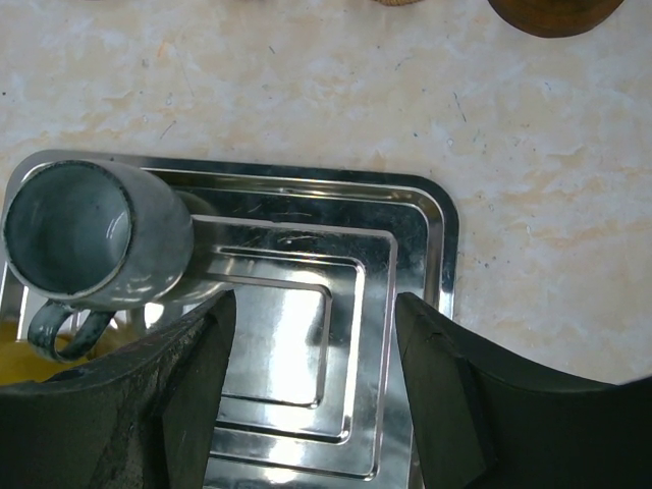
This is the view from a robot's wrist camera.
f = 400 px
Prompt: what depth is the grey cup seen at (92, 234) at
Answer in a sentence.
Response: The depth of the grey cup seen at (92, 234) is 0.285 meters.

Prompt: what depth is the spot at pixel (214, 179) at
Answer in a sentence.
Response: The depth of the spot at pixel (214, 179) is 0.301 meters.

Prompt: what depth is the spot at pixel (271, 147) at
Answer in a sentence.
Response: The depth of the spot at pixel (271, 147) is 0.306 meters.

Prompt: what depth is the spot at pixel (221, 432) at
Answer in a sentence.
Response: The depth of the spot at pixel (221, 432) is 0.288 meters.

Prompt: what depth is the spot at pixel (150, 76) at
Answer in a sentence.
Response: The depth of the spot at pixel (150, 76) is 0.320 meters.

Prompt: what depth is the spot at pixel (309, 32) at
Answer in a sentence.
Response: The depth of the spot at pixel (309, 32) is 0.311 meters.

